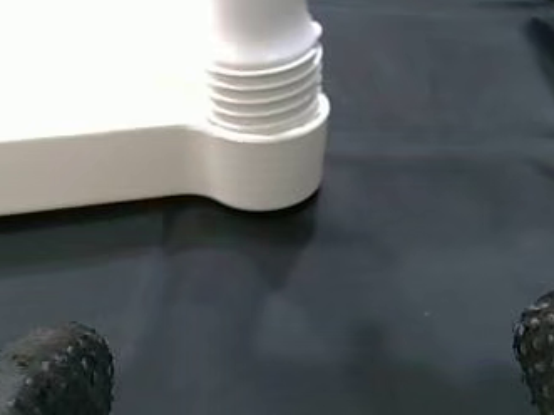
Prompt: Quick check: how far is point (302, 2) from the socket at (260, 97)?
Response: 0.04 m

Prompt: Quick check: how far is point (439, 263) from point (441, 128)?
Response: 0.11 m

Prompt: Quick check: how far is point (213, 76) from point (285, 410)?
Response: 0.13 m

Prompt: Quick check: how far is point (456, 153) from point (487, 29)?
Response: 0.16 m

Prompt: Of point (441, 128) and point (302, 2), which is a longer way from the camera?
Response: Point (441, 128)

